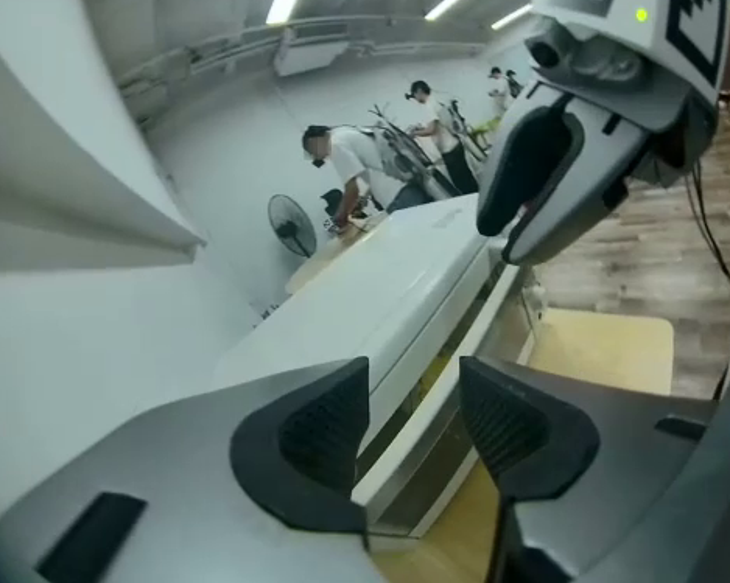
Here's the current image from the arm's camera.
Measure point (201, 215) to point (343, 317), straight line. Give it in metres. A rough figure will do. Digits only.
3.0

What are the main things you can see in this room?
Robot grippers, white furniture with an open drawer, people, a fan, ceiling lights, and a wood-look floor.

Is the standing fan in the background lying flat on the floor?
No, the fan is upright.

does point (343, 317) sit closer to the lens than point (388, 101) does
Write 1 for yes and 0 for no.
1

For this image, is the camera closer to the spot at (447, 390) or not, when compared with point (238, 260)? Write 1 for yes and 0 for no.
1

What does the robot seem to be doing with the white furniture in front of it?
It seems to be opening or closing a drawer of the white furniture.

